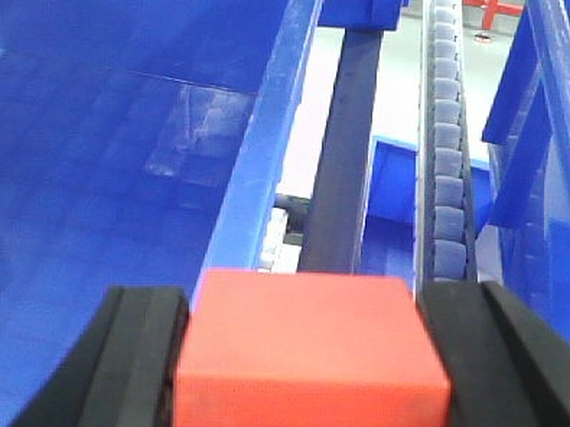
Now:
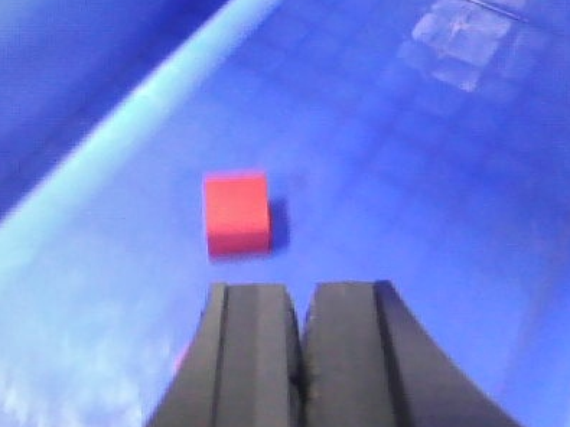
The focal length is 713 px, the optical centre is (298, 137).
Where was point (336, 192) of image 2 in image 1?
[35, 251]
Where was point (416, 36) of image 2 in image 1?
[96, 109]
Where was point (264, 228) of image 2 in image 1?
out of view
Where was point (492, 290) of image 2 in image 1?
hidden
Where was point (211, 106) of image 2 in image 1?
out of view
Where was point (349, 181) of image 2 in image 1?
[47, 239]
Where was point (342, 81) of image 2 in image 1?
[29, 158]
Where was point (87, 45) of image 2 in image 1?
out of view
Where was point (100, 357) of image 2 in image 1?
out of view
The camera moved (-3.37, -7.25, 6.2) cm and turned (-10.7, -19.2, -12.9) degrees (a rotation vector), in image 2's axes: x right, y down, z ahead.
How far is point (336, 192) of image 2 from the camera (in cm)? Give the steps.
In image 1: (35, 251)
Lens distortion: small
With the camera's turn undone = (35, 251) rotated by (10.7, 19.2, 12.9) degrees = (282, 83)
Shift in y = 83 − 192 = -109 px
Pixels from centre = 83 − 137 = -54 px
Depth = (focal length × move down − pixels from centre × move ahead) / shift = (713 × (-7.25) − (-54) × 6.2) / (-109) = (-5169.25 − (-334.8)) / (-109) = -4834.45 / (-109) = 44.4 cm
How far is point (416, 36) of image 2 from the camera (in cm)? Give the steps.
In image 1: (96, 109)
Lens distortion: small
With the camera's turn undone = (96, 109) rotated by (10.7, 19.2, 12.9) degrees = (363, -41)
Shift in y = -41 − 36 = -77 px
Pixels from centre = -41 − 137 = -178 px
Depth = (focal length × move down − pixels from centre × move ahead) / shift = (713 × (-7.25) − (-178) × 6.2) / (-77) = (-5169.25 − (-1103.6)) / (-77) = -4065.65 / (-77) = 52.8 cm
